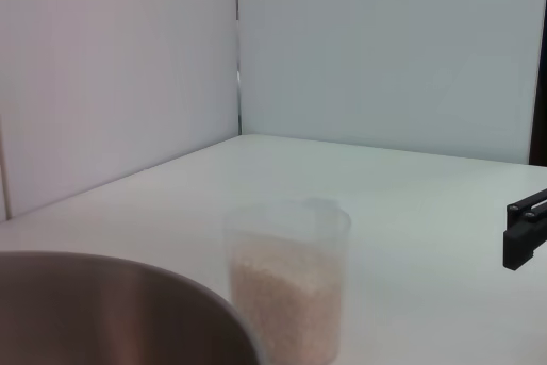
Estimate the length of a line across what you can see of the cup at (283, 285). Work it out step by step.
Physical size ≈ 6.0 cm
Edges: (229, 285), (343, 285)
Size in the image = 343 - 229 = 114 px
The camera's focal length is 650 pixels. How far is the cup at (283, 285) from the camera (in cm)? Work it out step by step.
Depth = focal length × physical size / size in the image = 650 × 6.0 / 114 = 34.2 cm
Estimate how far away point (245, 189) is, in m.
0.674
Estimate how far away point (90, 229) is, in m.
0.560
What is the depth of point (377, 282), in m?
0.466
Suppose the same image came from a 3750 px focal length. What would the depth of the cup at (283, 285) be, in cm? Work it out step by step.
Depth = focal length × physical size / size in the image = 3750 × 6.0 / 114 = 197.4 cm
